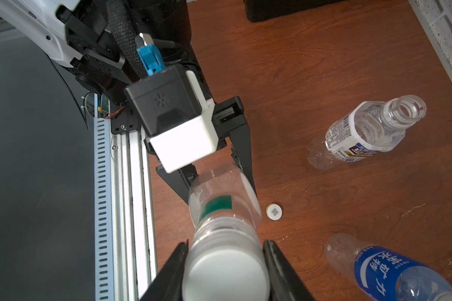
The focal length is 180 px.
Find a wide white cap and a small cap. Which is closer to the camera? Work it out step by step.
Wide white cap: at (226, 277), depth ≈ 7.5 cm
Small cap: at (275, 212), depth ≈ 35.6 cm
Compare the depths: 7.5 < 35.6
Closer to the camera: wide white cap
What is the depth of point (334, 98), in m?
0.40
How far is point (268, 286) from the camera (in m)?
0.07
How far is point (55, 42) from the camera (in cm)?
25.0
